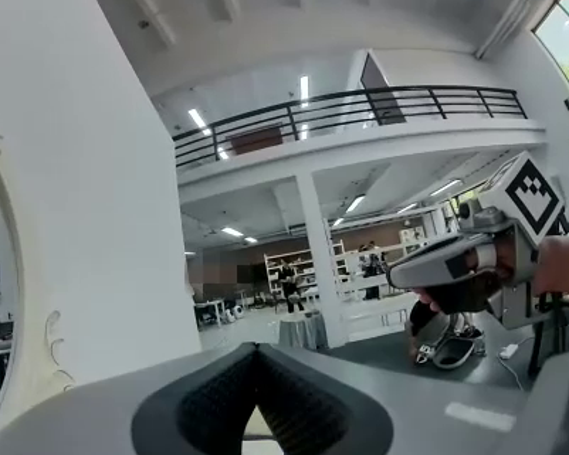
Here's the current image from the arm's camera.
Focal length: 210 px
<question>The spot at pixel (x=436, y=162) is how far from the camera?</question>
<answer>~328.7 centimetres</answer>
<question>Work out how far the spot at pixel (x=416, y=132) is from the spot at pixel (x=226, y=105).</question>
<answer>~362.8 centimetres</answer>
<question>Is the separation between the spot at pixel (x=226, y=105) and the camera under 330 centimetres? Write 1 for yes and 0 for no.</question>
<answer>0</answer>
